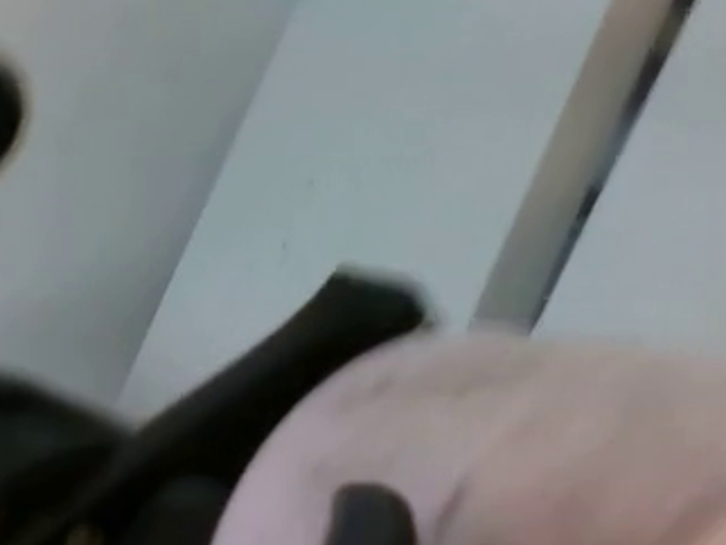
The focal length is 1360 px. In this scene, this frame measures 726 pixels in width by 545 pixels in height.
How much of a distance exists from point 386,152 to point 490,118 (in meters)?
0.141

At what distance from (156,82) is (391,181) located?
503 millimetres

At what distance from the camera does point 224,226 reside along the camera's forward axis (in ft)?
4.102

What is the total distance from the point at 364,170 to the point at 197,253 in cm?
33.3

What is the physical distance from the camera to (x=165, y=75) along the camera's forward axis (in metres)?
1.379

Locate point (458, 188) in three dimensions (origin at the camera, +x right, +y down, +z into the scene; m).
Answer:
(0.059, -0.052, 0.845)

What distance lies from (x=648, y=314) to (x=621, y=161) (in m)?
0.106

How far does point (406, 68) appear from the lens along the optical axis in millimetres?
1011

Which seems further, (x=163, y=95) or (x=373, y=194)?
(x=163, y=95)

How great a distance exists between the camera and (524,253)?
0.768 meters

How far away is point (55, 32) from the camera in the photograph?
1.318 meters

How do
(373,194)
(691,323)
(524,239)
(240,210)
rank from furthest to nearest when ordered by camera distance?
1. (240,210)
2. (373,194)
3. (524,239)
4. (691,323)

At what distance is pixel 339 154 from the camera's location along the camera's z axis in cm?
106.4

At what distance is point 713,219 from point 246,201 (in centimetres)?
67.4

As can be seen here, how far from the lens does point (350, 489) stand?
0.375 ft

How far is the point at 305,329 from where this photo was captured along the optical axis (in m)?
0.232

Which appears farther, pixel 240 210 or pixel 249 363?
pixel 240 210

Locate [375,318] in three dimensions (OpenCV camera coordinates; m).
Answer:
(0.002, 0.008, 0.229)

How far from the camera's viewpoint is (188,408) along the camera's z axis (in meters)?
0.223

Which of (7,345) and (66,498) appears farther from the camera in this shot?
(7,345)

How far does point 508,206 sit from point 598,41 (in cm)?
10.6

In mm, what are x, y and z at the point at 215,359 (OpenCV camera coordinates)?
(-120, 71, 1110)

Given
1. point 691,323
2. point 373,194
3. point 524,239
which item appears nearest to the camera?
point 691,323
